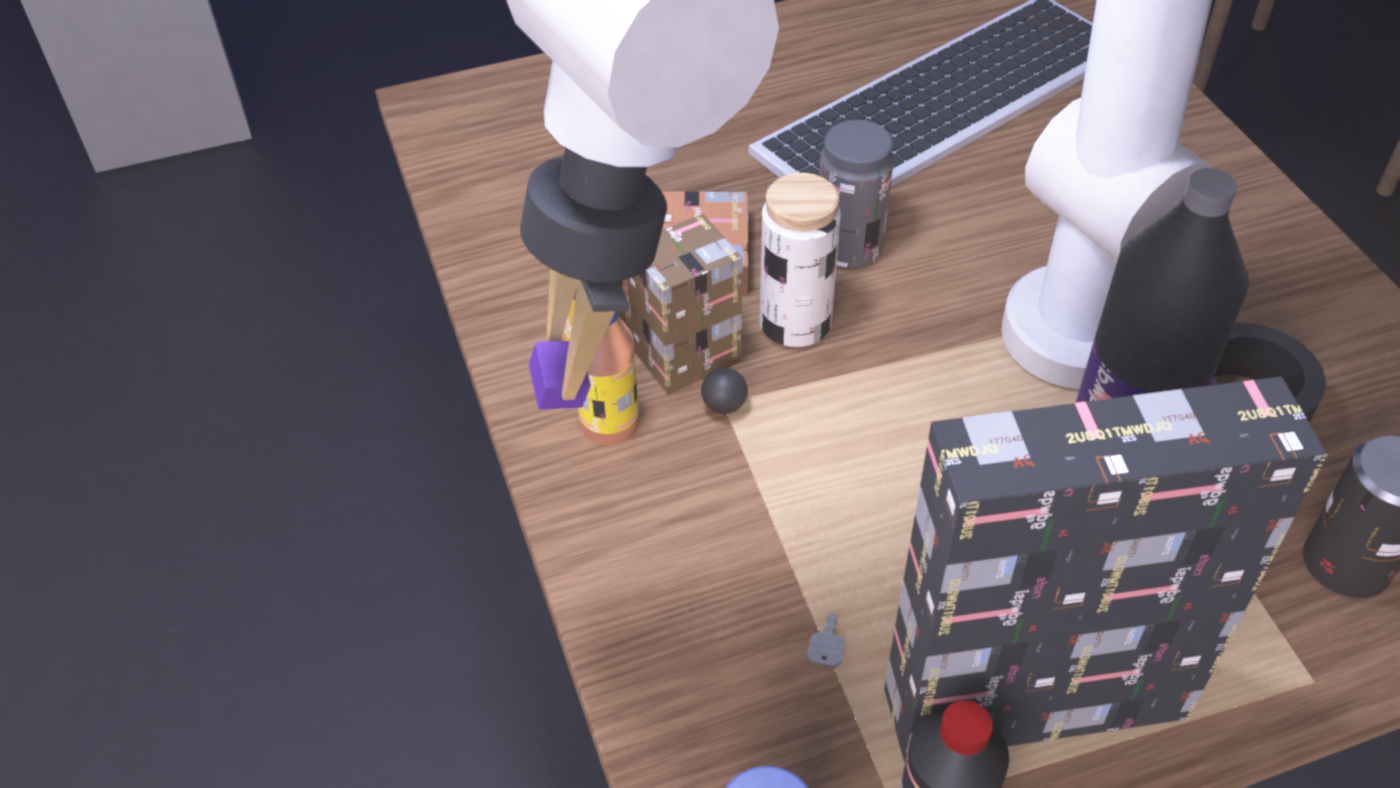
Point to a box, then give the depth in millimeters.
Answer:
(1092, 555), 791 millimeters

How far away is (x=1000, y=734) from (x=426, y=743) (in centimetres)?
111.9

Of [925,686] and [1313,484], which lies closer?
[925,686]

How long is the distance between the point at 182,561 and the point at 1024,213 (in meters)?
1.336

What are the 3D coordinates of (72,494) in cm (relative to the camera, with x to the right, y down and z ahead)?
(-95.8, 15.3, 209.5)

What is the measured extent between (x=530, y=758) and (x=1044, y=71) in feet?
3.492

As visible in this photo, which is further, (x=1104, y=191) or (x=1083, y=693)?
(x=1104, y=191)

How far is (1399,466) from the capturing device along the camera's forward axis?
97.2 cm

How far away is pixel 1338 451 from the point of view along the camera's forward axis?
113.8 cm

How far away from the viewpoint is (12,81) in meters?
2.799

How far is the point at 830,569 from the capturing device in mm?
1064

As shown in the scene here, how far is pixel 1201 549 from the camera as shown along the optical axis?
80.5cm

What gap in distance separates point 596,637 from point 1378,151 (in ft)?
7.134

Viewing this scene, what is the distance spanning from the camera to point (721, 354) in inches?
46.81

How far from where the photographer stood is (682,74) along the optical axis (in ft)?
2.187

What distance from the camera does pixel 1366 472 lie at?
0.969 metres

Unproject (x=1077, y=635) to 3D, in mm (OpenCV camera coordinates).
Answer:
(236, 151, 859)

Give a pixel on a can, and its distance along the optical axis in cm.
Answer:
(1360, 524), 98.5 cm

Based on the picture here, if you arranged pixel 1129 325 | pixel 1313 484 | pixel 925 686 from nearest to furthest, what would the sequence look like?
1. pixel 925 686
2. pixel 1129 325
3. pixel 1313 484
